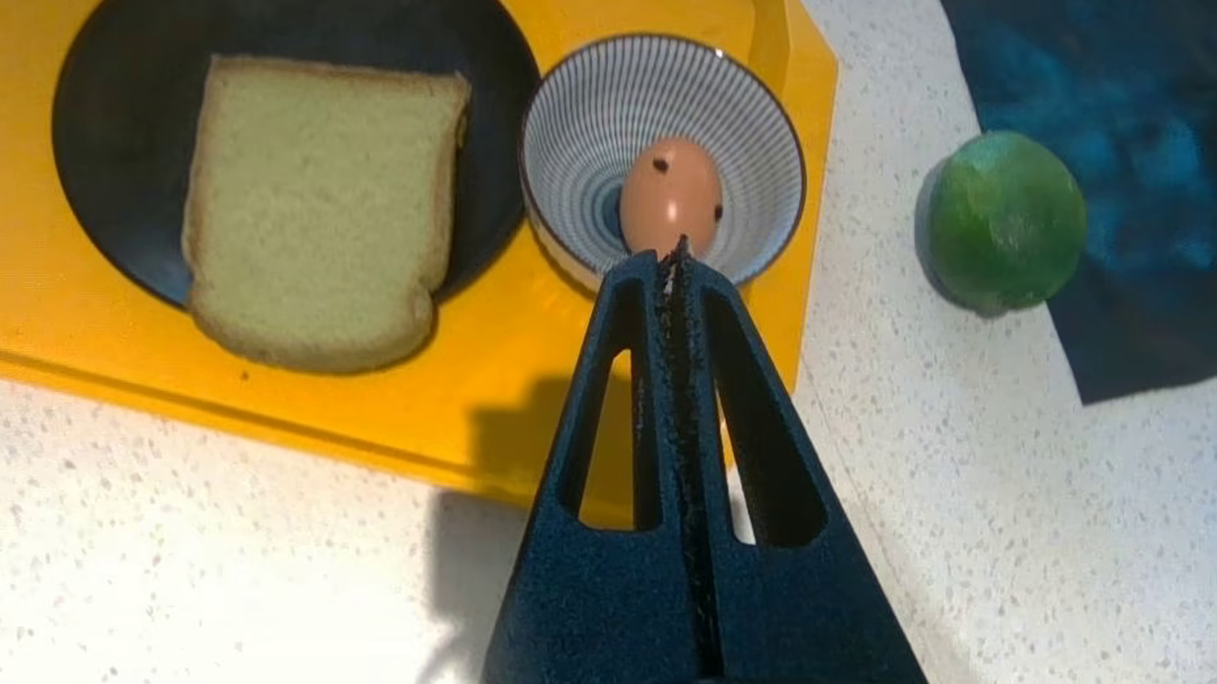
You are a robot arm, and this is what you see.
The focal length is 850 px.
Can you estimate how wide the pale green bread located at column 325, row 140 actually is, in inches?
About 3.9 inches.

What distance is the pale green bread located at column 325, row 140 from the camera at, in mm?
I'd estimate 326 millimetres.

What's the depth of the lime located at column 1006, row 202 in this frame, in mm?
It's about 346 millimetres away.

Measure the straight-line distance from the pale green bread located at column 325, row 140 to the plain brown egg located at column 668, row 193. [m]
Estimated: 0.135 metres.

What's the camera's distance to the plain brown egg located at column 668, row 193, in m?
Somewhere near 0.332 metres.

